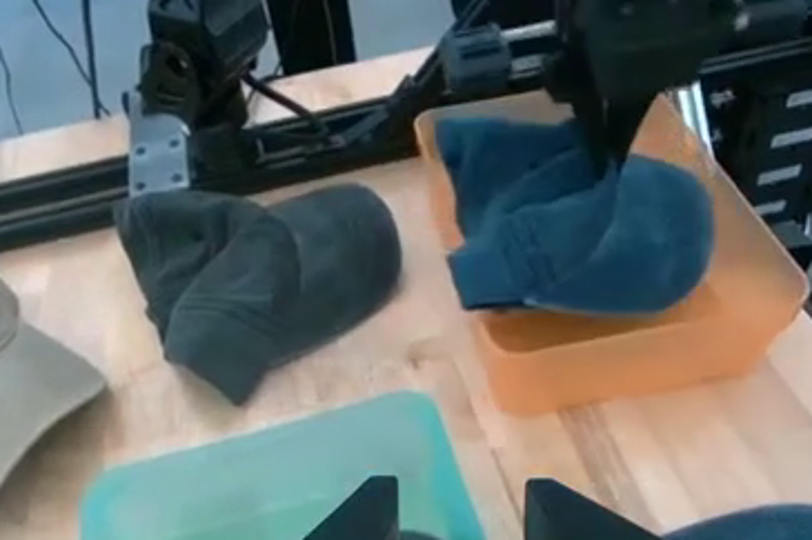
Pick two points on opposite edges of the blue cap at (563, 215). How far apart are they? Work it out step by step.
Physical size: about 16.6 cm
Endpoints: (456, 211), (712, 221)
Size in pixels = sqrt((712 - 456)^2 + (221 - 211)^2) = 256 px
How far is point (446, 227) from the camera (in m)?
0.530
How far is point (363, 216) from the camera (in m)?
0.517
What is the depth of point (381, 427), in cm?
39.0
